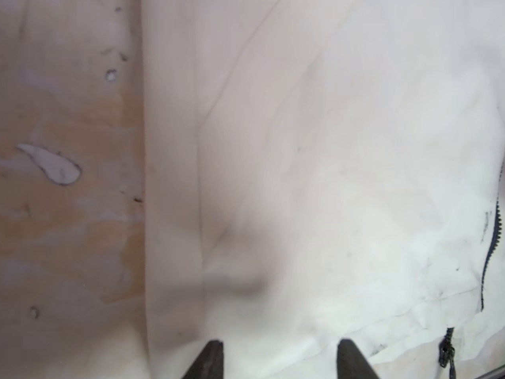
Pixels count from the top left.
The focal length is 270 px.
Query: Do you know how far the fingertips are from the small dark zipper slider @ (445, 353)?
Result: Around 0.212 metres.
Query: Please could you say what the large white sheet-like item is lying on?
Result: A worn, tan surface
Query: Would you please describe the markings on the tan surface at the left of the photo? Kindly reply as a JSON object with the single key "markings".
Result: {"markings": "pale patches and small dark specks"}
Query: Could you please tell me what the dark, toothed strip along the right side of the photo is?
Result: A zipper
